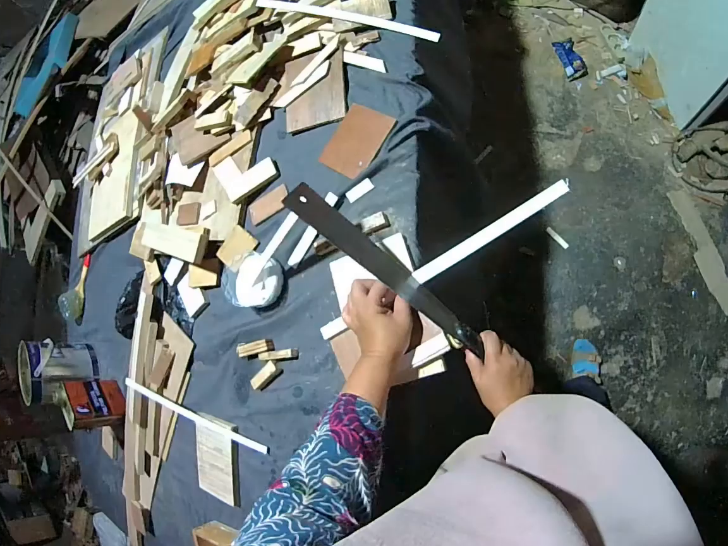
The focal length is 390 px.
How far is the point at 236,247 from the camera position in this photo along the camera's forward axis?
24.96 inches

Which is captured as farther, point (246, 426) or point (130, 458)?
point (130, 458)

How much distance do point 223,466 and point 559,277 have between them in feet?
3.443

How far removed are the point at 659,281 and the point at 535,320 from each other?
0.434 m

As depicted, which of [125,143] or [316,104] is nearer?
[316,104]

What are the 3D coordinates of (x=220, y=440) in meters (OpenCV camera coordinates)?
(-0.261, 0.301, 0.620)

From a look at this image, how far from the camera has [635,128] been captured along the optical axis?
1.001 m

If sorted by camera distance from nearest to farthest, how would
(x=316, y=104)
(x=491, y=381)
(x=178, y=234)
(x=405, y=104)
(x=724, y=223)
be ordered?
(x=491, y=381) < (x=405, y=104) < (x=316, y=104) < (x=178, y=234) < (x=724, y=223)

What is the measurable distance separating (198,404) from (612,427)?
2.240 feet

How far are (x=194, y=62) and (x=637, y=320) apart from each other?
1.411m

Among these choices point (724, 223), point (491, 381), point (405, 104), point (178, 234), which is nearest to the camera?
point (491, 381)

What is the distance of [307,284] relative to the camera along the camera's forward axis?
0.585 m

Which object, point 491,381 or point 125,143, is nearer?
point 491,381

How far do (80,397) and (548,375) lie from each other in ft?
4.193

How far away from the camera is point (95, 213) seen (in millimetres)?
905

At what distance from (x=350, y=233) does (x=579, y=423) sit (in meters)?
0.357

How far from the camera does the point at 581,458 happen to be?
13.78 inches

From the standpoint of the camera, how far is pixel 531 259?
1.115 m

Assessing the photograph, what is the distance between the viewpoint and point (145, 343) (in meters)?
0.702

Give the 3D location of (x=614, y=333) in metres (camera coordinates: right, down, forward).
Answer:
(0.764, 0.186, 0.998)

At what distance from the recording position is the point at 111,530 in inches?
69.34

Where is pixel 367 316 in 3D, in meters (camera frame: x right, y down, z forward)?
(0.004, 0.051, 0.456)

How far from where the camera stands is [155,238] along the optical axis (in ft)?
2.358
